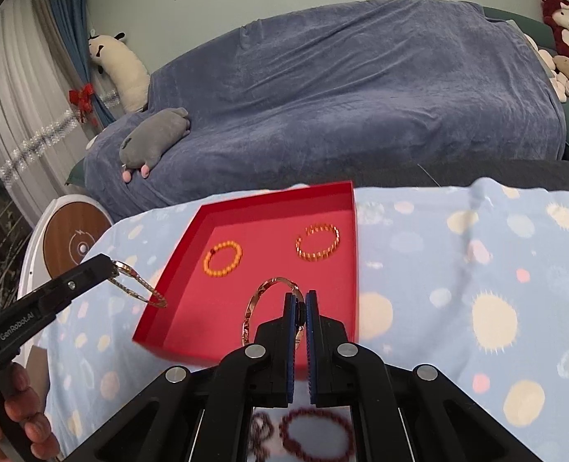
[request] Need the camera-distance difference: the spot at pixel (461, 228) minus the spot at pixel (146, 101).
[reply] -113.6 centimeters
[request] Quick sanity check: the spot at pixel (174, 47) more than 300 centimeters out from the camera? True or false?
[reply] false
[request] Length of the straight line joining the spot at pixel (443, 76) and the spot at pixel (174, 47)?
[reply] 158.9 centimeters
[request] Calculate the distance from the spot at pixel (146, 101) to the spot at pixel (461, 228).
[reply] 185.6 centimeters
